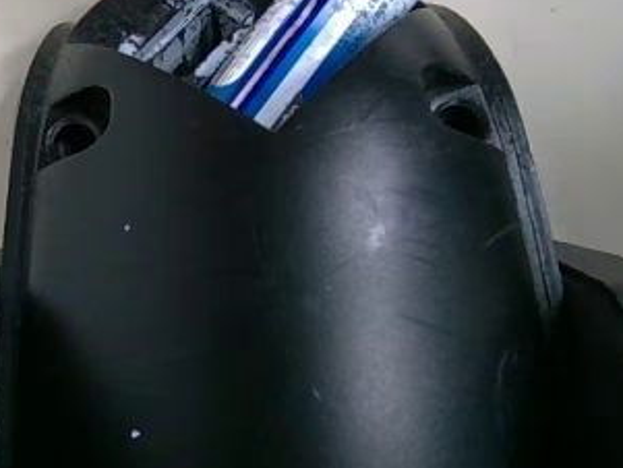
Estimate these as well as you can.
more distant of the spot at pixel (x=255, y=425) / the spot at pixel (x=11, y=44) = The spot at pixel (x=11, y=44)
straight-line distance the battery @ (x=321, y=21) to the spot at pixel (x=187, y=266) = 1.2 inches
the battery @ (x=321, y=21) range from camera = 3.5 inches
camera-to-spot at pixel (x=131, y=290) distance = 3.1 inches
